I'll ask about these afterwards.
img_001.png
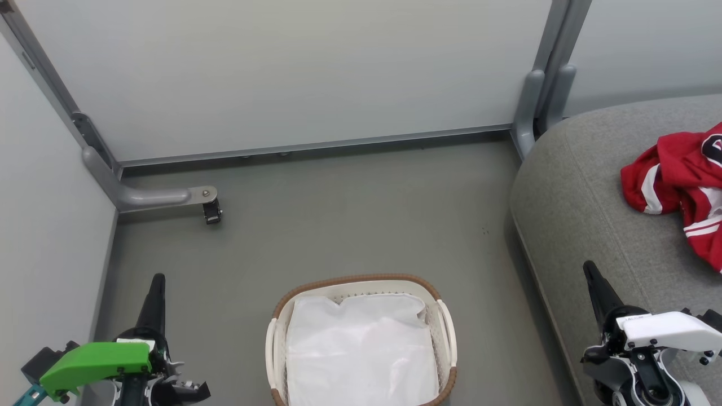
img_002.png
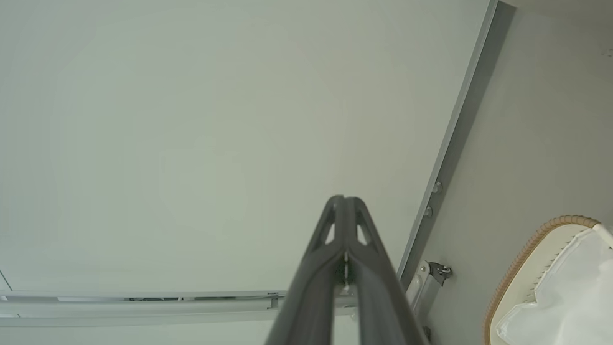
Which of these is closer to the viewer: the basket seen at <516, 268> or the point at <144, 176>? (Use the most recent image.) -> The basket seen at <516, 268>.
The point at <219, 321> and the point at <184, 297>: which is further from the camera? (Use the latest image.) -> The point at <184, 297>.
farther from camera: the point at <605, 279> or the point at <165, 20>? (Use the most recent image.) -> The point at <165, 20>.
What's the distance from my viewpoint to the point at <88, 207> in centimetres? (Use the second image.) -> 79.6 cm.
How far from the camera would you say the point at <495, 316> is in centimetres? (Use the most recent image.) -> 44.7 cm.
